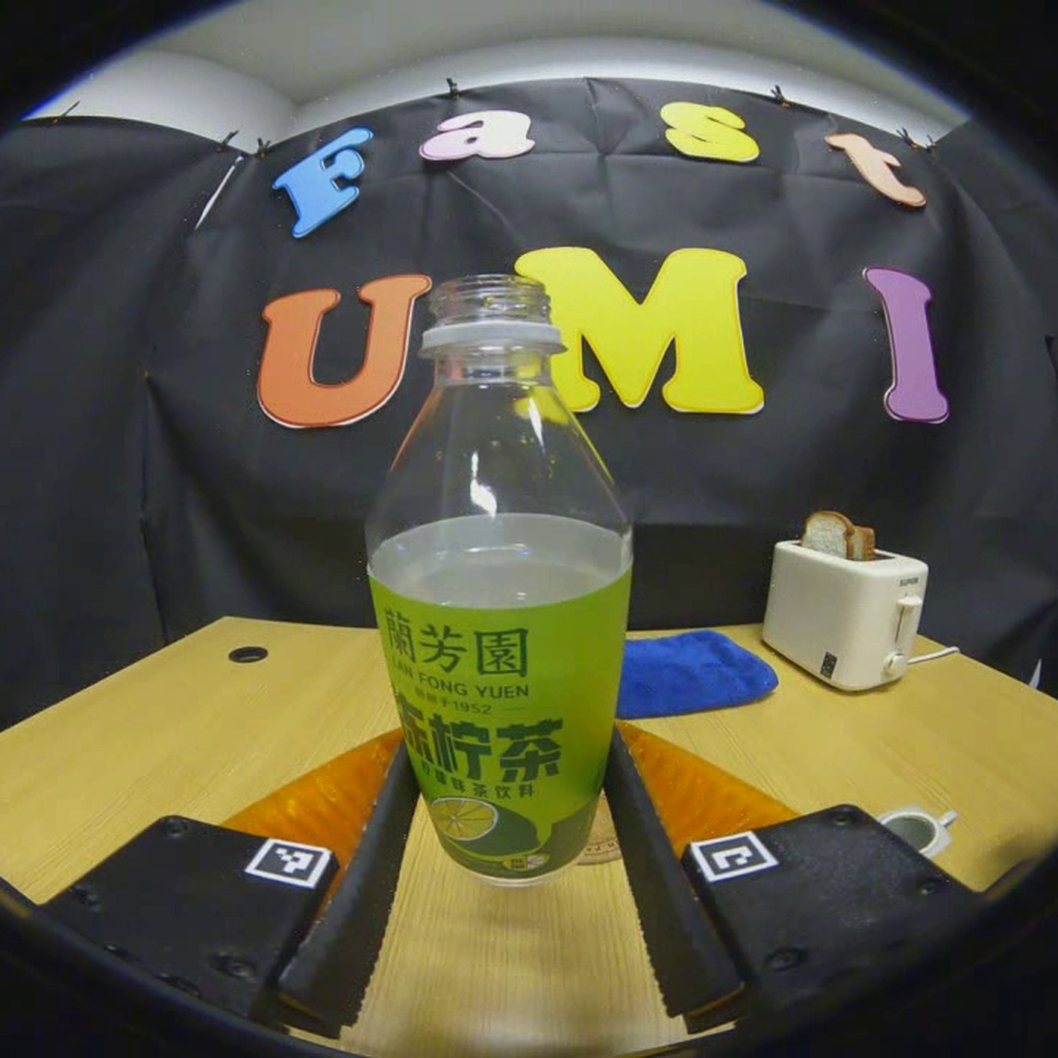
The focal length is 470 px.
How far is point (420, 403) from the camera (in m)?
0.607
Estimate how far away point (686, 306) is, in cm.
53.9
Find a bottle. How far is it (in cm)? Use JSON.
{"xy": [500, 541], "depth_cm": 8.7}
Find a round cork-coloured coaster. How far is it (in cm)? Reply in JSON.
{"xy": [598, 850], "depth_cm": 21.3}
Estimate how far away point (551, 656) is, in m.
0.089
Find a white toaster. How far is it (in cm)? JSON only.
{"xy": [839, 604], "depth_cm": 38.8}
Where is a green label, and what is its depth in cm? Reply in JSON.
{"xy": [507, 673], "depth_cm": 8.9}
